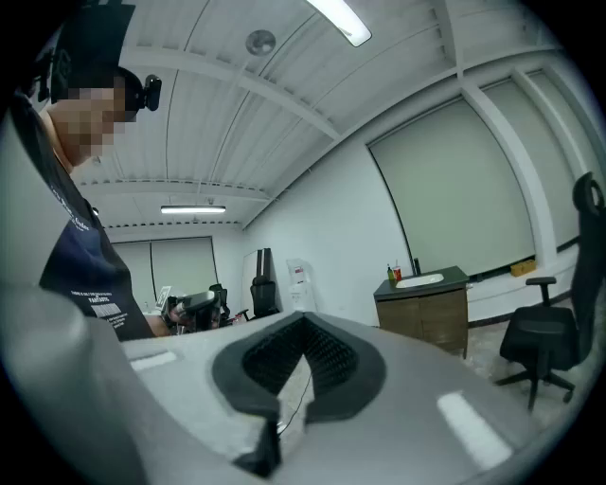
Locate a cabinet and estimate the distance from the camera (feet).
x=429, y=310, 2.8 feet
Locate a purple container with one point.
I can't find the purple container in this picture.
